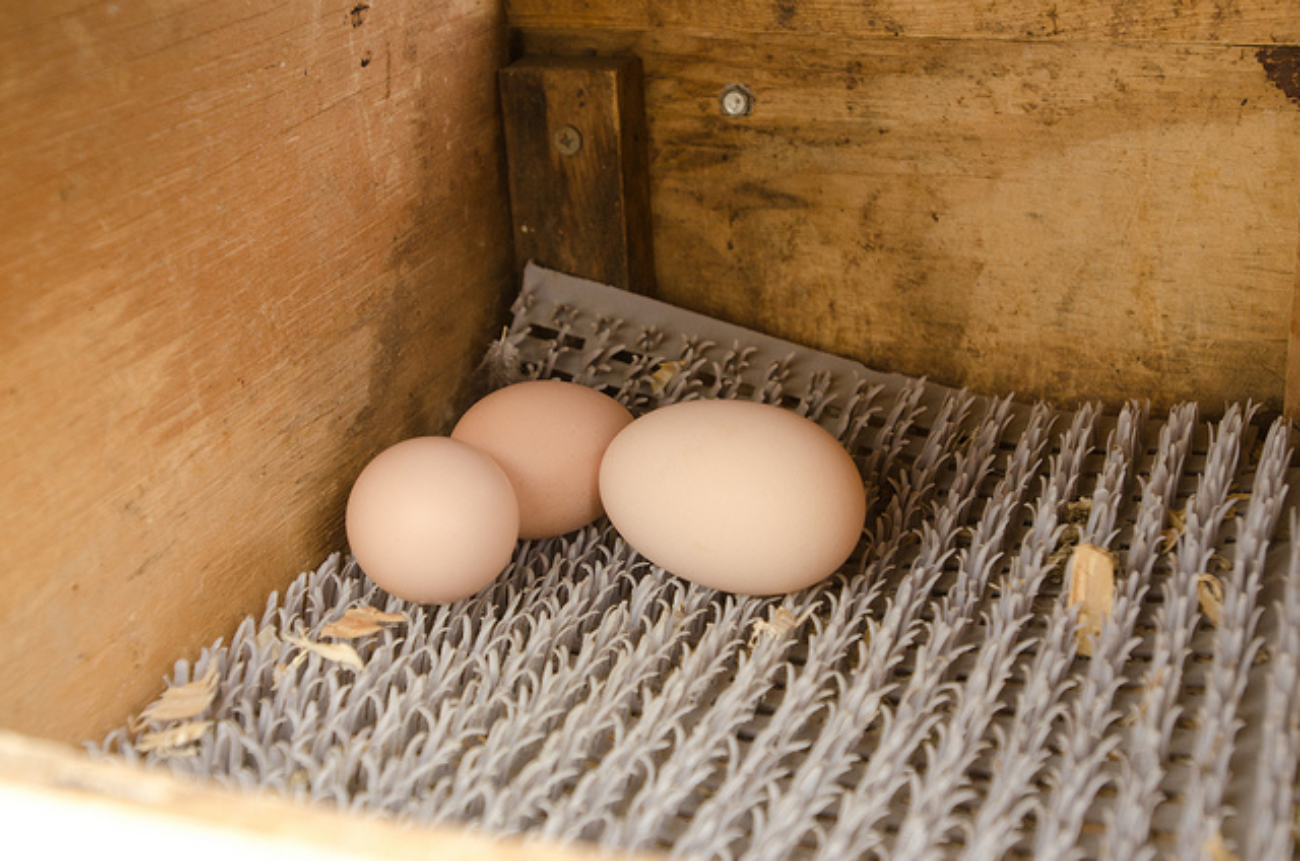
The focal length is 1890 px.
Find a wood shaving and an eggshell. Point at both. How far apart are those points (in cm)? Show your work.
Wood shaving: pixel (1091, 593), depth ~ 46.8 cm
Eggshell: pixel (734, 496), depth ~ 47.1 cm
Offset across the image ~ 9.1 cm
Depth offset = 47.1 - 46.8 = 0.3 cm
Straight-line distance = sqrt(offset across the image**2 + depth offset**2) = sqrt(9.1**2 + 0.3**2) = 9.1 cm
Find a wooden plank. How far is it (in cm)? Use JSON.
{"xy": [579, 167], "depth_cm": 58.4}
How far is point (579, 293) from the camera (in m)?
0.599
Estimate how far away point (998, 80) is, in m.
0.537
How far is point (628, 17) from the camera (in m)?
0.567
